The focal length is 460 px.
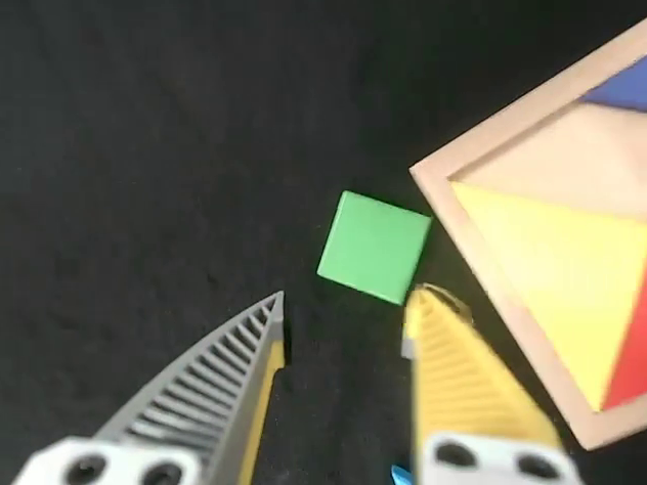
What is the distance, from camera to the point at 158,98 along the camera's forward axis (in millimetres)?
198

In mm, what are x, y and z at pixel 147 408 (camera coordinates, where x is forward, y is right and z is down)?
(84, -32, 30)

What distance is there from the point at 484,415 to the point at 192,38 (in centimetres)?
17.8

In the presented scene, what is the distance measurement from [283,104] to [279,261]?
6.4 centimetres

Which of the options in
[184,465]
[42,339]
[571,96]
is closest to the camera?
[184,465]

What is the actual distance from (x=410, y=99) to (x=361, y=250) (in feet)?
0.20

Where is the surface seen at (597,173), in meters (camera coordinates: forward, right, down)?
(0.166, 0.096, -0.024)

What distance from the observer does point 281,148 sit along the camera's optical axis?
190mm

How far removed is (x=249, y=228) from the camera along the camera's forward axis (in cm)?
19.6

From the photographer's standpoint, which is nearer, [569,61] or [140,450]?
[140,450]

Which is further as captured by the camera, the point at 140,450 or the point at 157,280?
the point at 157,280

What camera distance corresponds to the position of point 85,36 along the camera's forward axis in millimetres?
201

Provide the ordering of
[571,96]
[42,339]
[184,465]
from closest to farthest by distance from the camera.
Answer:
[184,465] < [571,96] < [42,339]

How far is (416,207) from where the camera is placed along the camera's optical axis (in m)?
0.18

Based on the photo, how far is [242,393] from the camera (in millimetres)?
91

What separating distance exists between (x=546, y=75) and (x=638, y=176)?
4.8 centimetres

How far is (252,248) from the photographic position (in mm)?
196

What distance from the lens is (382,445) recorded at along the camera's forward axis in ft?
0.63

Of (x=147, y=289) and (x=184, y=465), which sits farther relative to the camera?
(x=147, y=289)

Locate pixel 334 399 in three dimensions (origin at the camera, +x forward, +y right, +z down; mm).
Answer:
(195, 4, 65)

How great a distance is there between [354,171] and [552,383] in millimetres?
108

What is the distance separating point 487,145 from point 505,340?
7.4 centimetres

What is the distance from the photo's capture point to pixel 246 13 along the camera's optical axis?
0.19 meters
